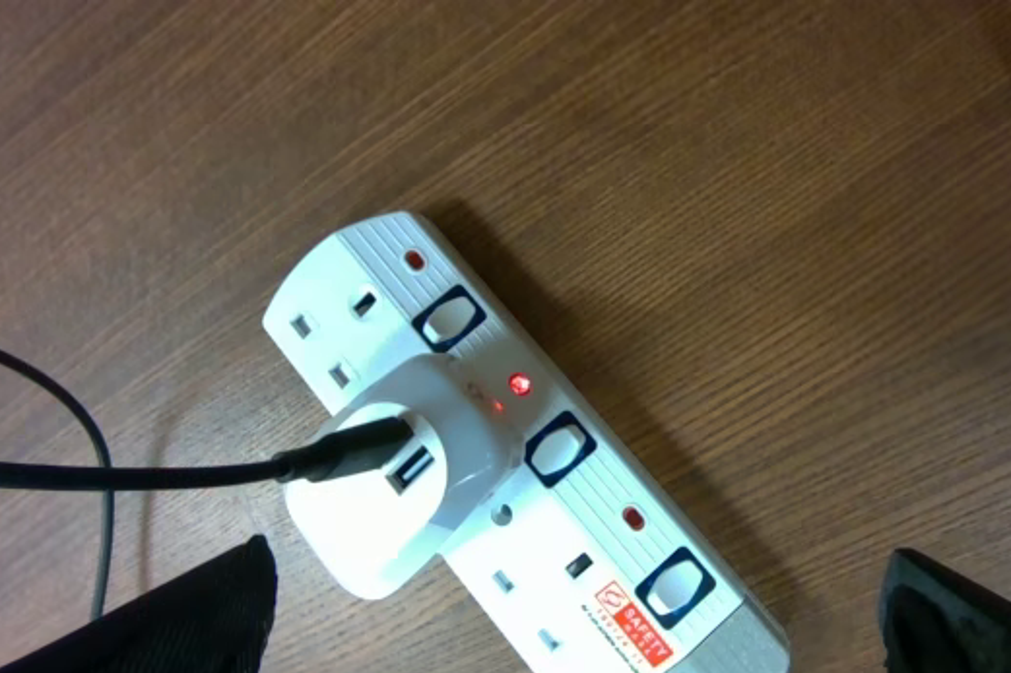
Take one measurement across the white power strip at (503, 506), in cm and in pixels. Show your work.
Real span ≈ 6.8 cm
Edges: (445, 557), (602, 422)
Apparent span = √((602 − 445)² + (557 − 422)²) = 207 px
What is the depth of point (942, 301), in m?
0.188
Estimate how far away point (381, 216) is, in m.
0.210
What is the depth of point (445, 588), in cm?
23.0
